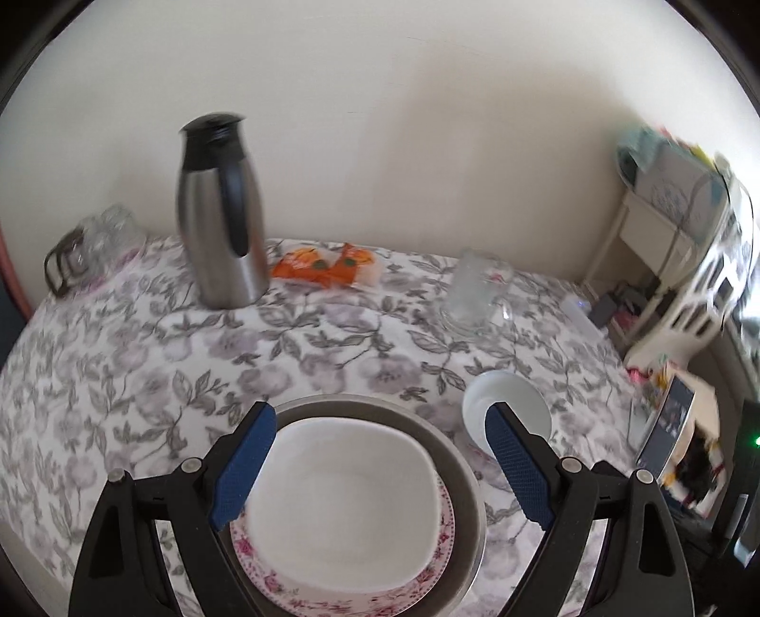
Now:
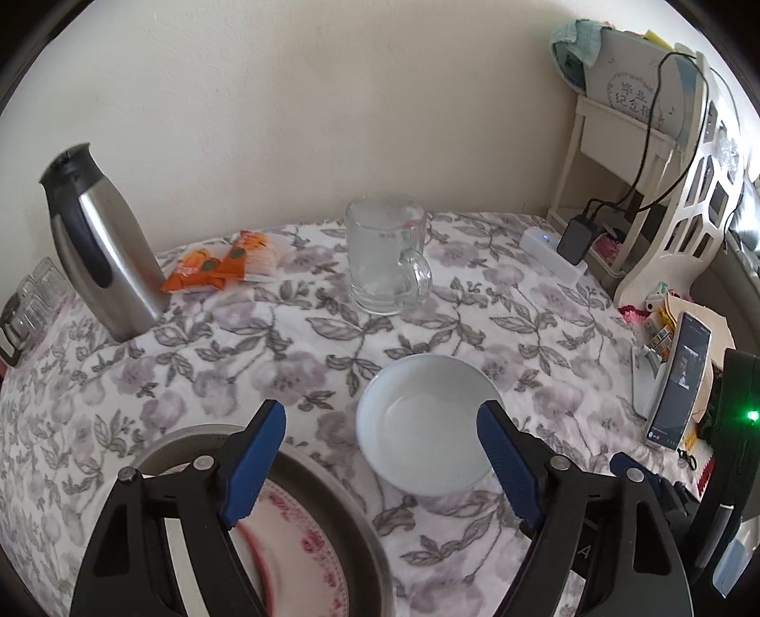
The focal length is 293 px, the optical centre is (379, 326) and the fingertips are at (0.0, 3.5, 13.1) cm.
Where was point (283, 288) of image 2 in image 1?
[385, 302]
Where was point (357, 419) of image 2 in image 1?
[463, 407]
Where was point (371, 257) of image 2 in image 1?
[464, 295]
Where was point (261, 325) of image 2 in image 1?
[367, 327]
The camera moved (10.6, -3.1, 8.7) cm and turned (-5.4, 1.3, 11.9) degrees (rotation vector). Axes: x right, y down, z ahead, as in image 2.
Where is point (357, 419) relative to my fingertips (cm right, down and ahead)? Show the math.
Match in image 1: (463, 407)
Lens distortion: too large to triangulate
Depth ≈ 20.2 cm
Right of the camera ≈ -1.5 cm
Down from the camera ≈ 6.7 cm
Offset = (right, down, depth) - fingertips = (-1.5, 6.7, 20.2) - (0.0, 3.5, 13.1) = (-1.5, 3.2, 7.1) cm
Is that point where the fingertips would close? no
